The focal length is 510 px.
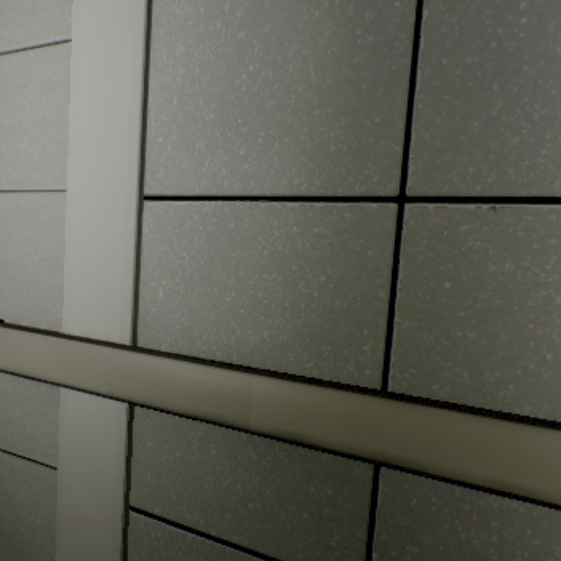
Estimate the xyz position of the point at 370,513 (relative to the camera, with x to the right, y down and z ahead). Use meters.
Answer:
(0.22, 0.60, 1.31)

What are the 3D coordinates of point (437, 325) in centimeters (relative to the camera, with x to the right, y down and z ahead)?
(36, 11, 125)

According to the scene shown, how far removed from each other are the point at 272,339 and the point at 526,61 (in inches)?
33.8

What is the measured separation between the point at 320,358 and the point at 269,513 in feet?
1.55

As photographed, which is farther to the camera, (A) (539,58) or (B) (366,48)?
(B) (366,48)

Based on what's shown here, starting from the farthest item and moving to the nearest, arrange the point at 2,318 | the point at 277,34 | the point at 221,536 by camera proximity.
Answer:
the point at 2,318
the point at 221,536
the point at 277,34

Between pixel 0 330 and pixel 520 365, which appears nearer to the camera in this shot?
pixel 520 365

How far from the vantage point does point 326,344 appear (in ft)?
4.42

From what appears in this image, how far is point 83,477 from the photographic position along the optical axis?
5.36 feet

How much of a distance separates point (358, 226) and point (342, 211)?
6cm

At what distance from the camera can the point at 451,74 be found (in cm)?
123

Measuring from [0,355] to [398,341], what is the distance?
1.38m

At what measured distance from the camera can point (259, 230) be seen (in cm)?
141

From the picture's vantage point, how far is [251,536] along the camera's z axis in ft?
4.72

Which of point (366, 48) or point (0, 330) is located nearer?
point (366, 48)

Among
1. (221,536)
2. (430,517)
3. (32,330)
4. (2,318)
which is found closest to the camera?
(430,517)

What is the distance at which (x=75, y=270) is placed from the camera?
5.33 ft

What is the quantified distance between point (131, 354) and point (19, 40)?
1181 millimetres

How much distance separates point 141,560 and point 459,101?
63.2 inches

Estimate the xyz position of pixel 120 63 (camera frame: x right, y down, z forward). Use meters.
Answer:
(-0.49, -0.66, 1.54)

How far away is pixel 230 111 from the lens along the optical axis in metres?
1.44

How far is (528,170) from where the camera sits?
46.3 inches

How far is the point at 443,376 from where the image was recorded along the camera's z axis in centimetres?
124
